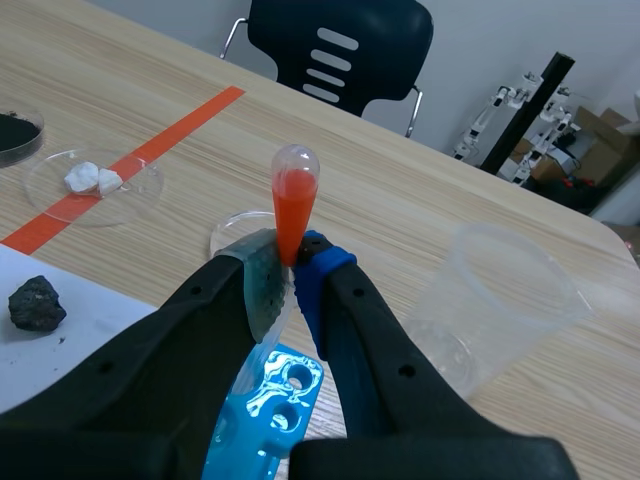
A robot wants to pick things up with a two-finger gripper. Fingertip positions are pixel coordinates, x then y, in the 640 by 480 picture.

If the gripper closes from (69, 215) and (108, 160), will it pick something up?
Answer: Yes

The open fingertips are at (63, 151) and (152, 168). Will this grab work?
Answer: No

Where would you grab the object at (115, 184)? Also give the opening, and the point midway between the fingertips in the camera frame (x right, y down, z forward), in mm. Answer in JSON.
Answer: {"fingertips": [[38, 172], [146, 197]], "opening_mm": 74, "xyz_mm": [-169, -38, 282]}

